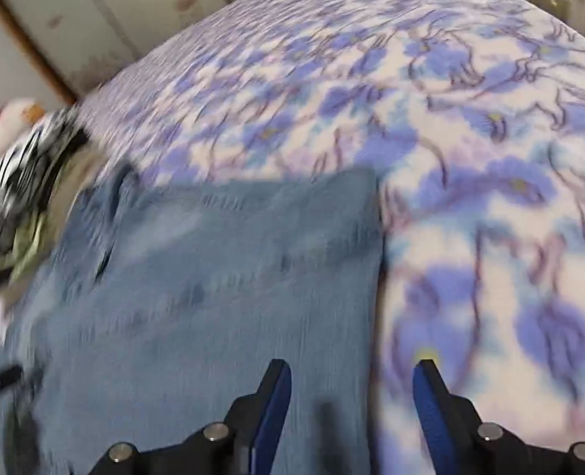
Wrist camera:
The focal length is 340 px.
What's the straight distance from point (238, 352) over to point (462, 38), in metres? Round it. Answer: 0.35 metres
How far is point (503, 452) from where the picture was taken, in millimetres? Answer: 54 millimetres
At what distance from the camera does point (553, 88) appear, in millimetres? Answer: 188 millimetres
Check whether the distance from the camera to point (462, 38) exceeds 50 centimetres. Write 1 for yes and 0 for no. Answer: 0
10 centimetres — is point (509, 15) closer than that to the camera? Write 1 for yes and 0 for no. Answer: 0
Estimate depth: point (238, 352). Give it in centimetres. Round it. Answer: 18 centimetres
